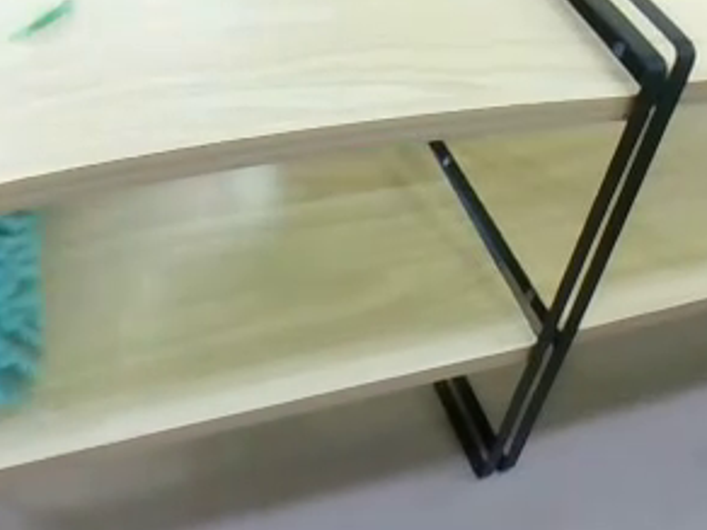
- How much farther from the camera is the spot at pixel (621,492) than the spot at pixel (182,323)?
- 129 mm
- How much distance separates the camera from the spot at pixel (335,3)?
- 384 mm
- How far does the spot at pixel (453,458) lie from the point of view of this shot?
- 621 mm
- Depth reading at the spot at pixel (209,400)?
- 454 mm
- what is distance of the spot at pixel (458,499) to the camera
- 599 mm
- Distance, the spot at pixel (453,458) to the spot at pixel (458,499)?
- 33 mm
